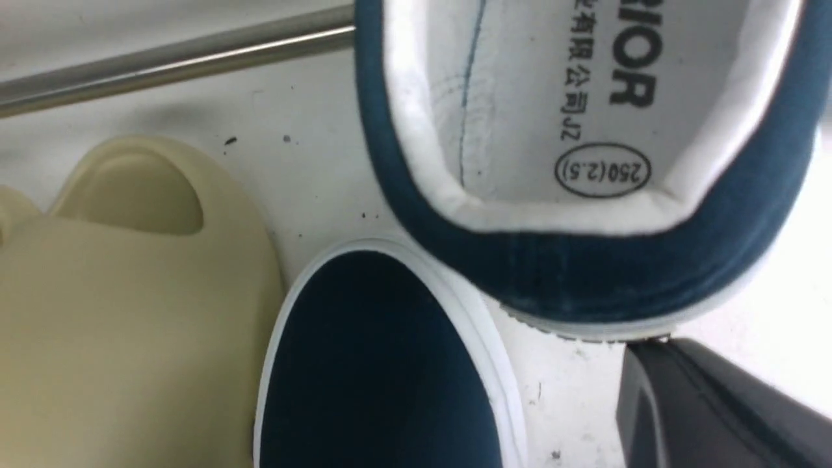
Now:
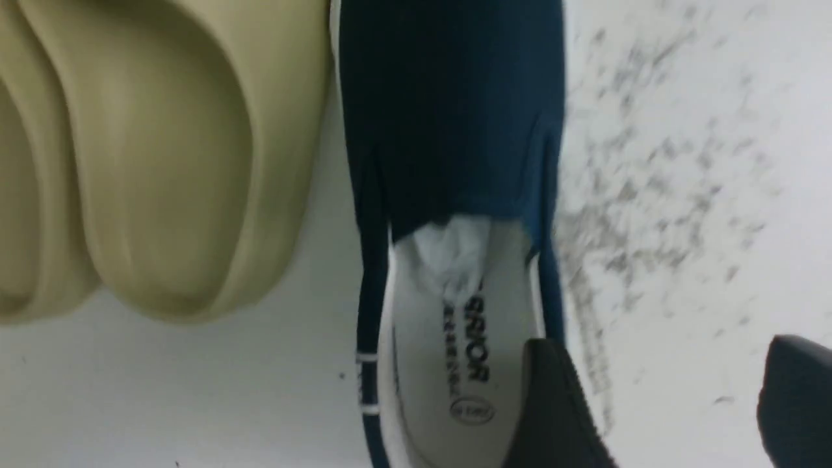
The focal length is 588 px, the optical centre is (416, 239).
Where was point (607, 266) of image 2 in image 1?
out of view
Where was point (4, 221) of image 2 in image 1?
out of view
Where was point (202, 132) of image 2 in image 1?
out of view
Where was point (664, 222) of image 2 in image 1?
out of view
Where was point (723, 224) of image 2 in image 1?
out of view
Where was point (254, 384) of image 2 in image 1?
out of view
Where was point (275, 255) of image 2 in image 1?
out of view
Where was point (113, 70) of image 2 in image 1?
out of view
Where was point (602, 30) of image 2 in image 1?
[548, 449]
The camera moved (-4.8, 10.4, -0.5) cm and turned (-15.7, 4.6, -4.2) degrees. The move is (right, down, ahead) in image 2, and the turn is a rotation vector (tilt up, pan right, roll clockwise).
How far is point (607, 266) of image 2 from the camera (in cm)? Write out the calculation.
Same point in image 1: out of view, so can't triangulate
Depth ≈ 24.6 cm
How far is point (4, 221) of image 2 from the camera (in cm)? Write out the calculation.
Same point in image 1: out of view, so can't triangulate
Depth ≈ 29.6 cm
